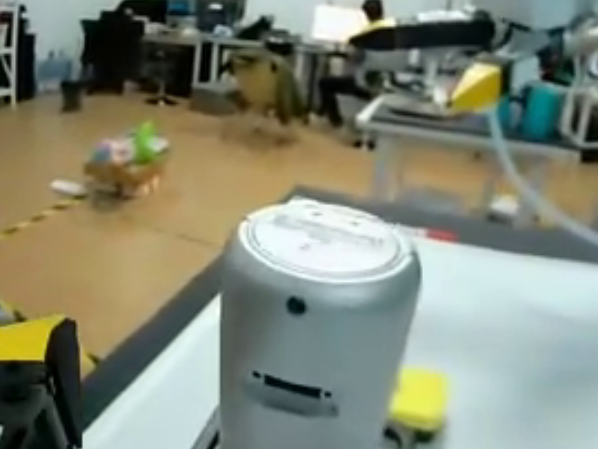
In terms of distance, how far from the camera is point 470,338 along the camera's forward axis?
39.5cm

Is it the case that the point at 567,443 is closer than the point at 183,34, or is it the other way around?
the point at 567,443

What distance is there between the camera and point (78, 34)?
475.1cm

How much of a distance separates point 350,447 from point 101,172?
255.1 cm

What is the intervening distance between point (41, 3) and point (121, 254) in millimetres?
3840

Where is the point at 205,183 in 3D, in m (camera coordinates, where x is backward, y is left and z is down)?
(-2.857, 0.574, -0.238)

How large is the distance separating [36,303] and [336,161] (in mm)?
2536

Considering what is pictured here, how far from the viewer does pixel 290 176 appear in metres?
3.16

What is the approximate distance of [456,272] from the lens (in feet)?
1.67

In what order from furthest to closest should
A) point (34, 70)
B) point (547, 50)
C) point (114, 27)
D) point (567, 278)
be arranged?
point (114, 27) → point (34, 70) → point (567, 278) → point (547, 50)

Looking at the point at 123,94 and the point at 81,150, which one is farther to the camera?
the point at 123,94

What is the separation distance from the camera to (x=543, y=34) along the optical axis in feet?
1.07

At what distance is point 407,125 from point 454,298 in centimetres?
100.7

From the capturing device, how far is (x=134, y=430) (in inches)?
10.76

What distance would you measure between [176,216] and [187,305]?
205.5 centimetres

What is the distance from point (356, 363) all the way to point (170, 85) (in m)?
5.39

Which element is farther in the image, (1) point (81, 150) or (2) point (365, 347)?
(1) point (81, 150)

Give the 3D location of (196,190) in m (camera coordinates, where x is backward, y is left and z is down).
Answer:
(-2.764, 0.609, -0.189)

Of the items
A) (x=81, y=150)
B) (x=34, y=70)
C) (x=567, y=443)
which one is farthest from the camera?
(x=34, y=70)

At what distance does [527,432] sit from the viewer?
28.6cm

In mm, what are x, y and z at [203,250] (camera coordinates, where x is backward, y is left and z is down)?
(-2119, 433, 125)

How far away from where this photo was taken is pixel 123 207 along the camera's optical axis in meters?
2.41

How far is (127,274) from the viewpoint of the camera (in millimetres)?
1853
